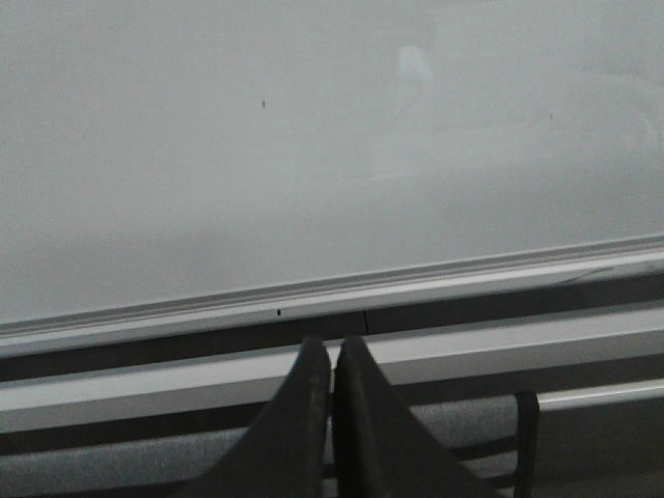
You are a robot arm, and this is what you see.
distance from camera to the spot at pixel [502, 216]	20.1 centimeters.
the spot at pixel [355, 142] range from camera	18.0 centimeters.
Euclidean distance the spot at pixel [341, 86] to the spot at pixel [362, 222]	5.5 centimeters.
